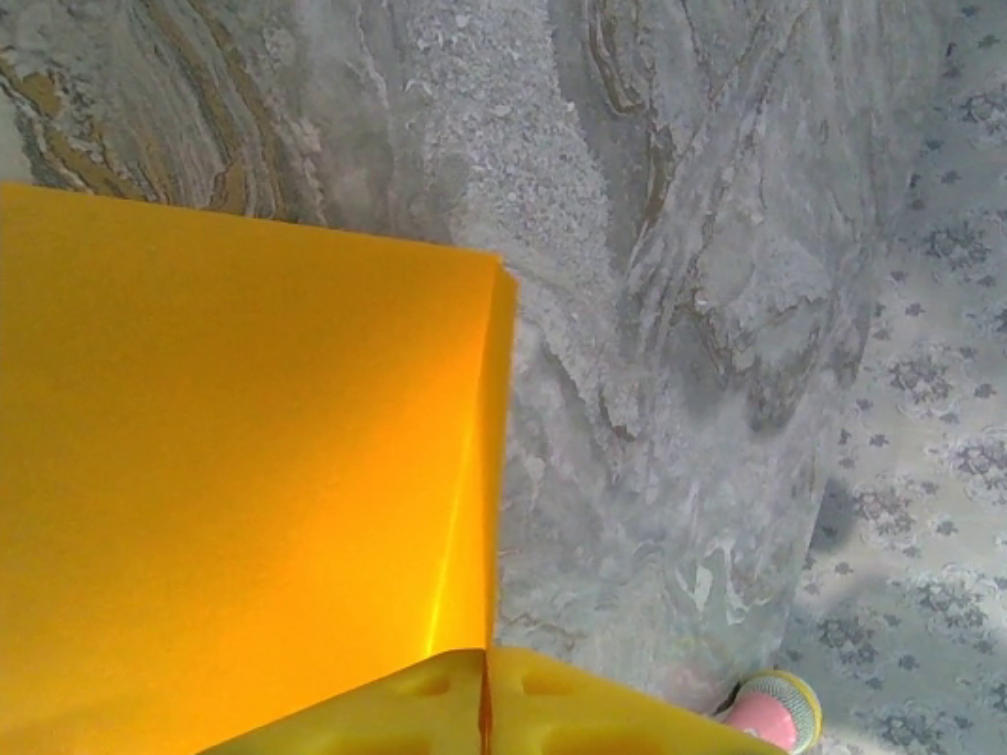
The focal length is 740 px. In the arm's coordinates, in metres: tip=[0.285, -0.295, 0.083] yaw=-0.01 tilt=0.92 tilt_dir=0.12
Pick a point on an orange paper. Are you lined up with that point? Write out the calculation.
Orange paper: at (249, 420)
Going straight down, the gripper lands at: (210, 542)
Offset right in the picture ~ 0.010 m
Offset up in the picture ~ 0.019 m
Picture right, in the arm's axes = (cos(yaw), sin(yaw)) = (cos(-0.01), sin(-0.01)) = (1.000, -0.010)
Picture up, in the arm's axes = (-sin(yaw), cos(yaw)) = (0.010, 1.000)
Move = offset right * picture right + offset up * picture up = 0.010 * (1.000, -0.010) + 0.019 * (0.010, 1.000) = (0.010, 0.019) m
Target = tip + move = (0.285, -0.295) + (0.010, 0.019) = (0.295, -0.276) m
Distance to move = sqrt(0.010**2 + 0.019**2) = 0.021 m
Lined up (within 0.02 m)? 0.021 >= 0.02, so no
